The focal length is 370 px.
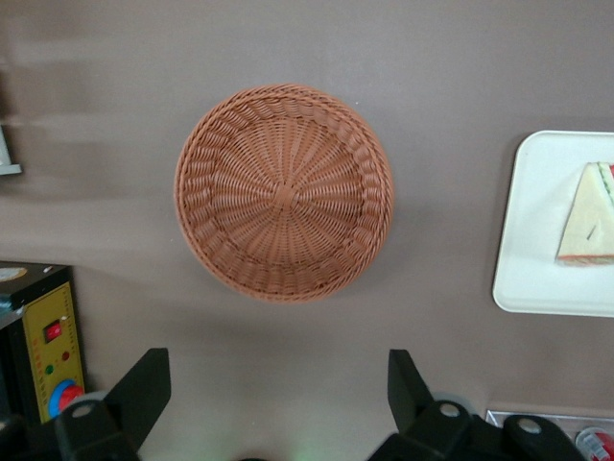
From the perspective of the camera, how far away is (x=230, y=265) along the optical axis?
0.543 meters

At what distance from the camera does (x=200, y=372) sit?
2.099ft

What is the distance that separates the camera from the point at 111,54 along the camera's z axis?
514 mm

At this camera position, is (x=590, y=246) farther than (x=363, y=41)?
Yes

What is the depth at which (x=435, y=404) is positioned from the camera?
108 millimetres

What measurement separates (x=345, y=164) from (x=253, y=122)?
0.139m

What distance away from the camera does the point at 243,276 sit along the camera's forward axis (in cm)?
54.4

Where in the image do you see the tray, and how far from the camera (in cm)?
(537,250), 54.4 cm

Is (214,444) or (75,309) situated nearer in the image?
(75,309)

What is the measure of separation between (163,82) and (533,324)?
2.165ft

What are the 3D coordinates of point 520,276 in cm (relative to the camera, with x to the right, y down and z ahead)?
(31.6, 6.1, 55.5)

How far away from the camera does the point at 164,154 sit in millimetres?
545

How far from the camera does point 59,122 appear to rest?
21.39 inches

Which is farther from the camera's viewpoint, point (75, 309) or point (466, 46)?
point (75, 309)

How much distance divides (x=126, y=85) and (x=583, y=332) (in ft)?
2.552

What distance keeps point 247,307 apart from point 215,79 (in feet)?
1.135

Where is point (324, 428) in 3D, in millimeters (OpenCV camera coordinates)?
(27, 341, 653)

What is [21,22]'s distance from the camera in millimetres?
511
